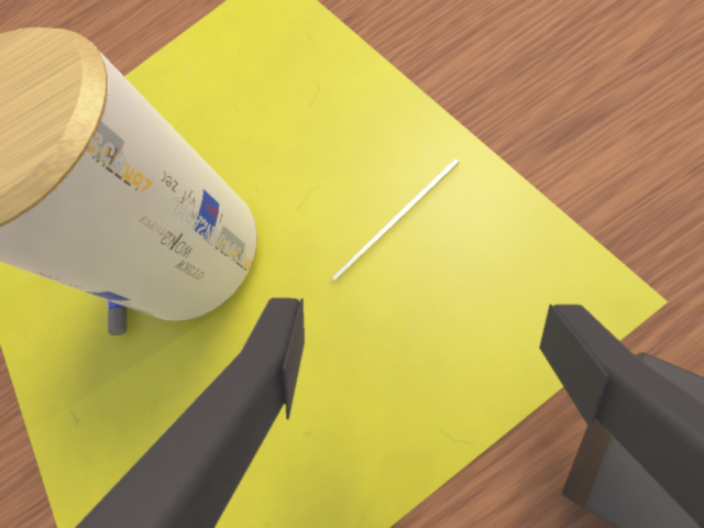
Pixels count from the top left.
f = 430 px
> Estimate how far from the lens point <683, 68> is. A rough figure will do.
Close to 8 in.
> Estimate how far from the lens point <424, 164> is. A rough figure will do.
Close to 8 in.
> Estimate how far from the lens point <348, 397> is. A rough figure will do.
Close to 7 in.
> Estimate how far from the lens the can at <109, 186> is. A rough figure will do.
Close to 5 in.
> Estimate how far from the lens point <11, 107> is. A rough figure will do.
Close to 5 in.
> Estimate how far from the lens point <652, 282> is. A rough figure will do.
Close to 7 in.
